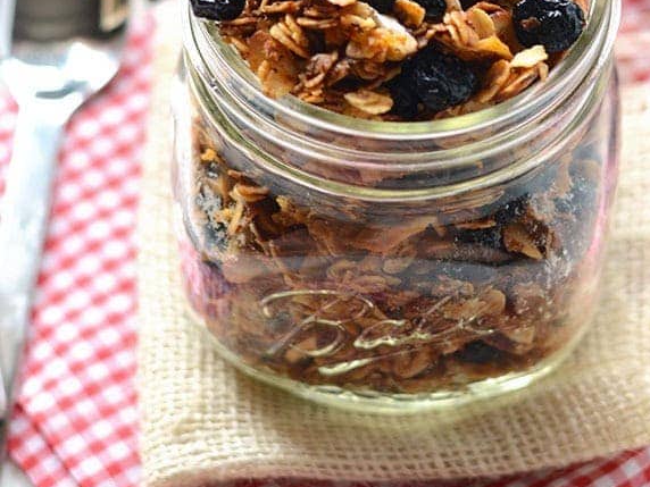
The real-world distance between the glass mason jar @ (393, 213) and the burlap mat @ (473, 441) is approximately 8 cm.
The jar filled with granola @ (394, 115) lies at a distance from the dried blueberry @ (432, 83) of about 1 cm.
